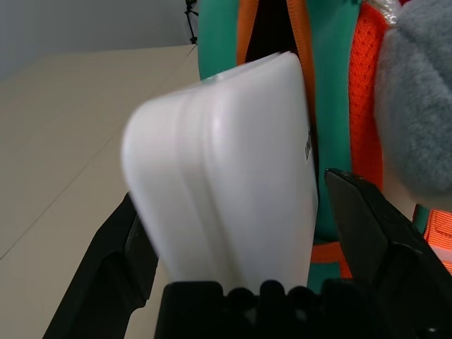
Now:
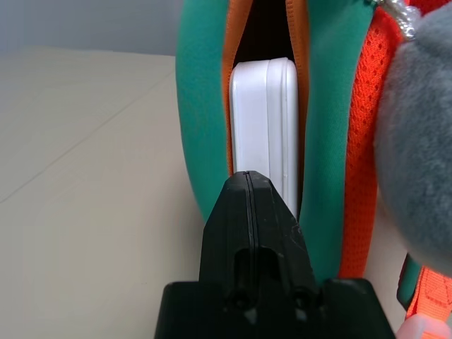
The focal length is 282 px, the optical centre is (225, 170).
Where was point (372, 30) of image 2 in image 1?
[361, 20]
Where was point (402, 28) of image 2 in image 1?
[386, 17]
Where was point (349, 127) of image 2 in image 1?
[349, 102]
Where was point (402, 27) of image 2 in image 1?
[386, 16]
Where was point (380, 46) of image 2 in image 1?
[369, 33]
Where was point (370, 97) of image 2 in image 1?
[364, 75]
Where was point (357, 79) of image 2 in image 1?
[351, 62]
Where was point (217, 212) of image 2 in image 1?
on the gripper
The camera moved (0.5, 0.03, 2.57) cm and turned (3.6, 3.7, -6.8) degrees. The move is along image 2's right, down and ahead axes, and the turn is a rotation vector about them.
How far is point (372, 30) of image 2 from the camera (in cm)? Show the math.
In image 1: (361, 20)
Lens distortion: small
With the camera's turn undone = (361, 20) rotated by (-3.6, -3.7, 6.8) degrees = (350, 61)
Parallax in y = 61 - 30 = 31 px
Pixels from centre = 61 - 170 = -109 px
Depth = (focal length × move down - pixels from centre × move ahead) / parallax = (282 × 0.03 - (-109) × 2.57) / 31 = (8.46 - (-280.13)) / 31 = 288.59 / 31 = 9.3 cm
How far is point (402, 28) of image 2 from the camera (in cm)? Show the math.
In image 1: (386, 17)
Lens distortion: small
With the camera's turn undone = (386, 17) rotated by (-3.6, -3.7, 6.8) degrees = (373, 62)
Parallax in y = 62 - 28 = 34 px
Pixels from centre = 62 - 170 = -108 px
Depth = (focal length × move down - pixels from centre × move ahead) / parallax = (282 × 0.03 - (-108) × 2.57) / 34 = (8.46 - (-277.56)) / 34 = 286.02 / 34 = 8.4 cm
